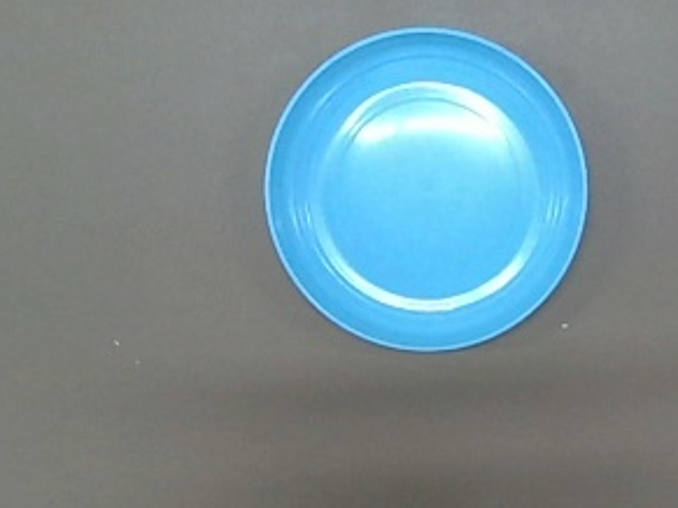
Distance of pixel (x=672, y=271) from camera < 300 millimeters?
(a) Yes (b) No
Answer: b
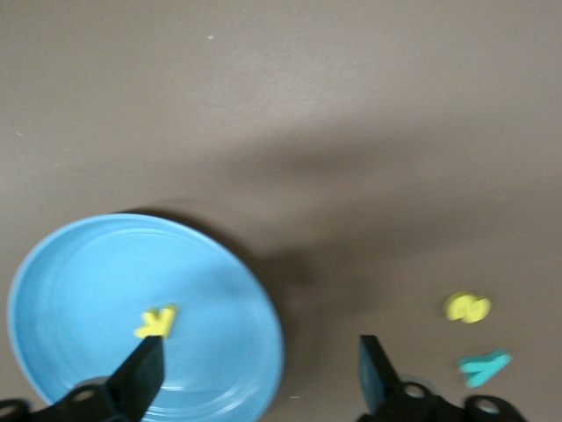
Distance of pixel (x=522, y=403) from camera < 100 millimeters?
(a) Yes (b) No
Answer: b
